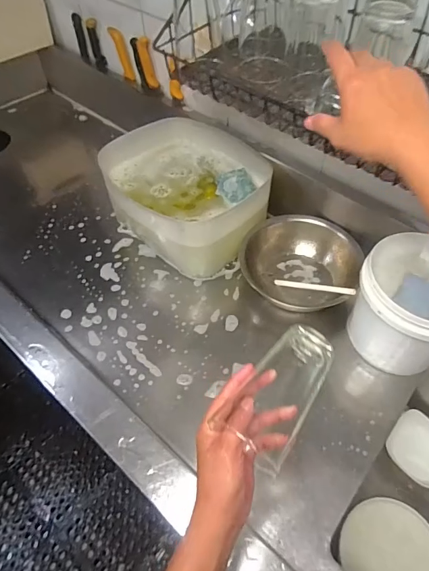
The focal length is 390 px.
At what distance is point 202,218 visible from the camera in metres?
0.895

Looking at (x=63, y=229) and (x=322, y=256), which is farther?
(x=63, y=229)

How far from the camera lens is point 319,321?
2.761ft

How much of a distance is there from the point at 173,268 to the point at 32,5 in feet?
3.394

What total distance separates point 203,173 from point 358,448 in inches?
28.13

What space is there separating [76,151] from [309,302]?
1.152 m

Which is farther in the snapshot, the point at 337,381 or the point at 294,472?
the point at 337,381

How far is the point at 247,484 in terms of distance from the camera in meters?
0.422

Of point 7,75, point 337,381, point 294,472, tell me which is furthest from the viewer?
point 7,75

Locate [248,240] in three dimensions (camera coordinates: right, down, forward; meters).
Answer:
(0.081, -0.105, 0.892)

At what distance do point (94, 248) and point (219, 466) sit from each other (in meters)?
0.733

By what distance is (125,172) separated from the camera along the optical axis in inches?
38.70

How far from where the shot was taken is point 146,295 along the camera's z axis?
0.923 m

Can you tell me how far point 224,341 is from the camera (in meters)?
0.844

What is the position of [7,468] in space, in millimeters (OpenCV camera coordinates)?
(-766, 679, 1587)

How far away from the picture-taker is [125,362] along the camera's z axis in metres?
0.821

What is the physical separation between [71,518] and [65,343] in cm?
95.3

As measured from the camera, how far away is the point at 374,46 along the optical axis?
550 mm

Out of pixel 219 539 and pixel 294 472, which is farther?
pixel 294 472

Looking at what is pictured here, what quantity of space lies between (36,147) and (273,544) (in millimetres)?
1478

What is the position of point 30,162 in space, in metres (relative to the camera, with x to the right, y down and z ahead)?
(-0.677, -0.464, 1.506)

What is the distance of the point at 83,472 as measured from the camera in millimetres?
1528

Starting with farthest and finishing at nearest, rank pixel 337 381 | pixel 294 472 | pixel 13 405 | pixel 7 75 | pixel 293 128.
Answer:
pixel 13 405, pixel 7 75, pixel 337 381, pixel 294 472, pixel 293 128
